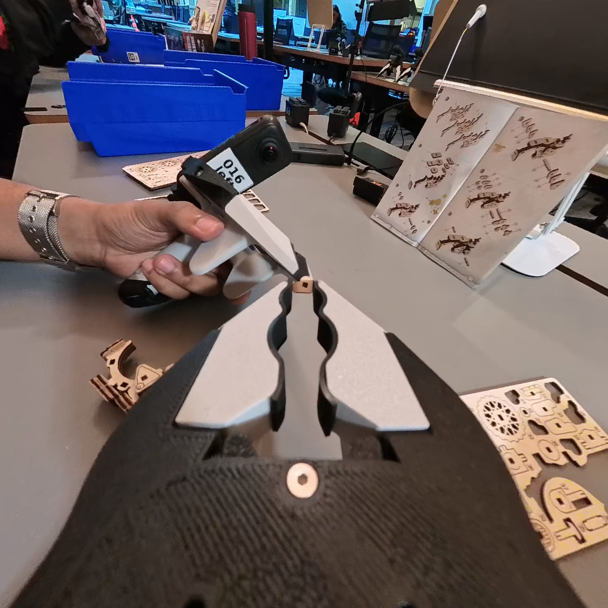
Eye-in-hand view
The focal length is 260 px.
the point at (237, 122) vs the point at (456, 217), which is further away the point at (237, 122)
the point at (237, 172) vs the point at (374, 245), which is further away the point at (374, 245)
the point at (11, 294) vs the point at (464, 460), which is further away the point at (11, 294)
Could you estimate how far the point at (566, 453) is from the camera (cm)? around 17.7 centimetres
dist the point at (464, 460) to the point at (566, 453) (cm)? around 20.1 centimetres
